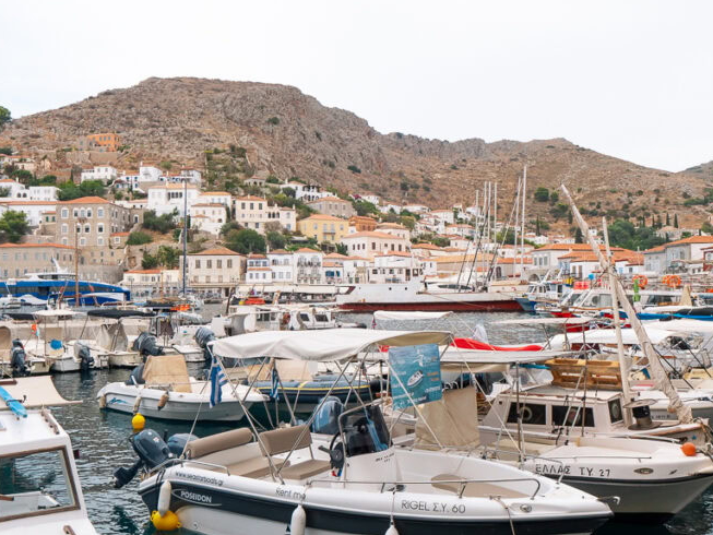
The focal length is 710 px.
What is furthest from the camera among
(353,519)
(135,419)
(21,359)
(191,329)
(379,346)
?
(191,329)

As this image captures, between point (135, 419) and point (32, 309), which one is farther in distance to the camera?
point (32, 309)

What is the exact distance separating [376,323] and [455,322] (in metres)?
44.6

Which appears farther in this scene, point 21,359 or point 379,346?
point 21,359

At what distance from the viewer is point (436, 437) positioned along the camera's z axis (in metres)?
12.6

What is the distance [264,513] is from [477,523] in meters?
3.70

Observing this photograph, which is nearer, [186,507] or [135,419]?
[186,507]

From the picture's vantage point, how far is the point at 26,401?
10460 millimetres

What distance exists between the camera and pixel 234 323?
42.5m

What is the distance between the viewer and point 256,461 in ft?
45.5

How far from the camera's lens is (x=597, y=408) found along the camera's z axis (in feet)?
48.0

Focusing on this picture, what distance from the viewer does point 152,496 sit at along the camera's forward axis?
13.3 metres

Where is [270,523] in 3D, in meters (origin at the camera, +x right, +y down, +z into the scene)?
(-1.42, 4.23, 11.50)

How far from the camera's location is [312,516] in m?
10.9

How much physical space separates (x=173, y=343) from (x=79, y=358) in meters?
5.26

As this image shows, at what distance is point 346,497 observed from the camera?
10568 mm

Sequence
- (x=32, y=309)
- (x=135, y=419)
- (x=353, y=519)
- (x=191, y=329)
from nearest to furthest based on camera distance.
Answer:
(x=353, y=519) → (x=135, y=419) → (x=191, y=329) → (x=32, y=309)

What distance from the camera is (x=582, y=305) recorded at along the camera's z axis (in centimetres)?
5711

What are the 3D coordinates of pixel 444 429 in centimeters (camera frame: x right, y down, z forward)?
(163, 301, 1294)

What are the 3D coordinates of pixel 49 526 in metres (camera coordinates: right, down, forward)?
(-3.37, 2.86, 7.67)

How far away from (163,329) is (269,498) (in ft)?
115

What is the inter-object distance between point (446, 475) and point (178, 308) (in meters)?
54.2

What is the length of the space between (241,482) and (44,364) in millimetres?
27221
